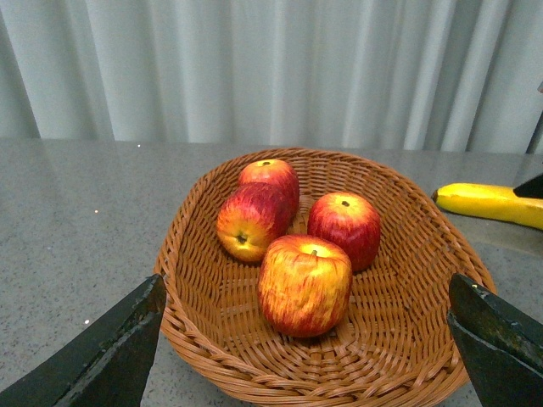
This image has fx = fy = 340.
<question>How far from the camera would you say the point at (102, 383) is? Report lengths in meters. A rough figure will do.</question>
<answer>0.07</answer>
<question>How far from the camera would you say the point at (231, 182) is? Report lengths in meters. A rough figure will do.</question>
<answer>0.40</answer>
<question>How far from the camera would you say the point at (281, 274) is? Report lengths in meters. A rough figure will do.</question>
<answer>0.23</answer>
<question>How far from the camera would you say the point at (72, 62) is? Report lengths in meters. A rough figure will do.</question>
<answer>0.63</answer>
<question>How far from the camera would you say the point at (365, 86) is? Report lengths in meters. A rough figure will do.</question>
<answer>0.60</answer>
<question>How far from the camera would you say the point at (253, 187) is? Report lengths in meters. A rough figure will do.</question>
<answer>0.32</answer>
